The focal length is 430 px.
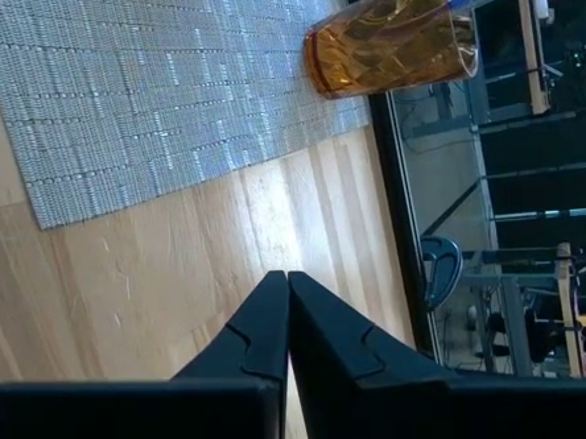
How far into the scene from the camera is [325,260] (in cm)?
36.5

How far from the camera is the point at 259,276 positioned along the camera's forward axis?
29.0 centimetres

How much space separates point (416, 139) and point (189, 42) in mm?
3384

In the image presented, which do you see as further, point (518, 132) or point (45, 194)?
point (518, 132)

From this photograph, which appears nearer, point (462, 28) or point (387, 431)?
point (387, 431)

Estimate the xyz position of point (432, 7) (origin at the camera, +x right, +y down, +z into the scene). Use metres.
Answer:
(0.091, -0.141, 0.293)

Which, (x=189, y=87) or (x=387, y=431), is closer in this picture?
(x=387, y=431)

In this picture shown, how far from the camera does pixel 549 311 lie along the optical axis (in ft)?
10.238

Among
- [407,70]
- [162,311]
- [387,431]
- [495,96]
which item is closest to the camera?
[387,431]

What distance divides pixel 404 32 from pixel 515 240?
14.167ft

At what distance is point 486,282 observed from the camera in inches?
132.08

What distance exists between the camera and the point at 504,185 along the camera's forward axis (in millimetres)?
4123

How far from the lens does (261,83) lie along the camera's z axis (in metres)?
0.307

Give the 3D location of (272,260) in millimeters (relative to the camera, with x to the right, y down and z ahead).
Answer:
(-15, 29, 302)

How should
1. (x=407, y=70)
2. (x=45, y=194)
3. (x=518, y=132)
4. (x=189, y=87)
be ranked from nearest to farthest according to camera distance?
(x=45, y=194)
(x=189, y=87)
(x=407, y=70)
(x=518, y=132)

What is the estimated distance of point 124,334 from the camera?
7.86 inches

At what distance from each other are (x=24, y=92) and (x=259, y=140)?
15.9 cm

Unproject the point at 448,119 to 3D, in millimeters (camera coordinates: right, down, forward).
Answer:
(1173, -768, 3406)

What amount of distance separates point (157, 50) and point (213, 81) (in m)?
0.044

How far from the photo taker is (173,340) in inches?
8.84

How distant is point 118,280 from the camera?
0.198m

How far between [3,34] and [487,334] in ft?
12.606

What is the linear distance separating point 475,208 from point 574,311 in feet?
4.938
